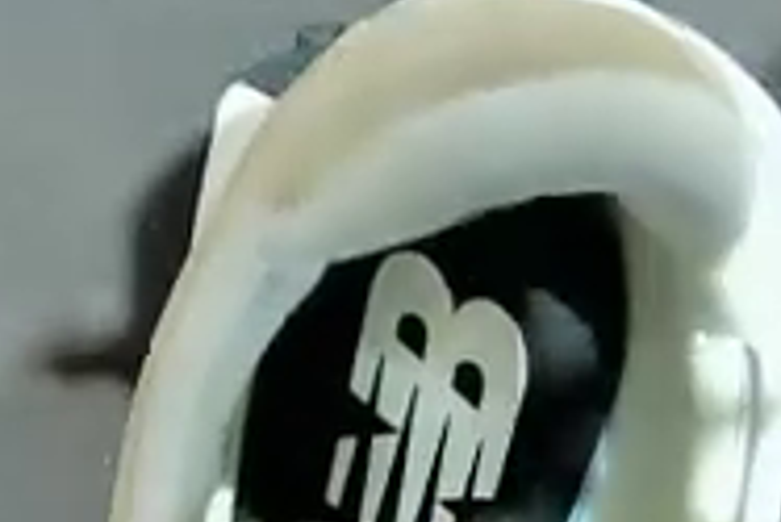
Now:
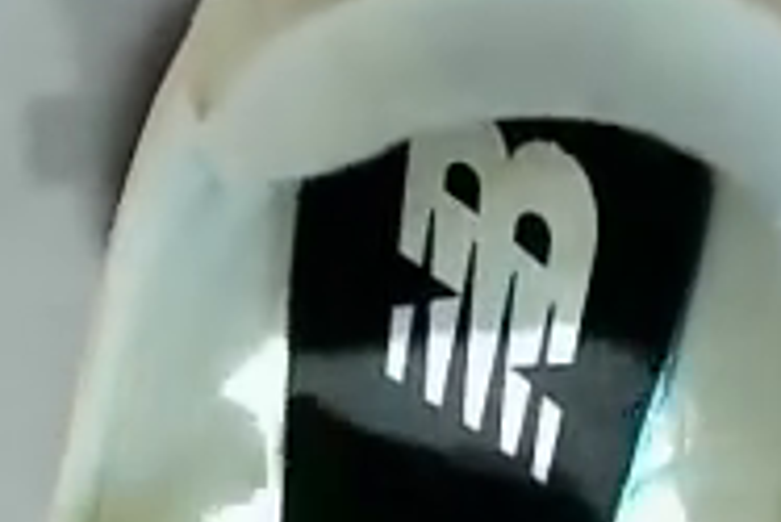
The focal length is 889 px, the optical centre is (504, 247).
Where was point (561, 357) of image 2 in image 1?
[485, 491]
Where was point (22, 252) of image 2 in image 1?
out of view
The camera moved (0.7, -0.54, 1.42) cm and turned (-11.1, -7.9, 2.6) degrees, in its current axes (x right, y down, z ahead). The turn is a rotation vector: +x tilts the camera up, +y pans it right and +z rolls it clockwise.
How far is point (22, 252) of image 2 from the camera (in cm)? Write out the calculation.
Same point in image 1: out of view, so can't triangulate
Estimated depth ≈ 16.2 cm
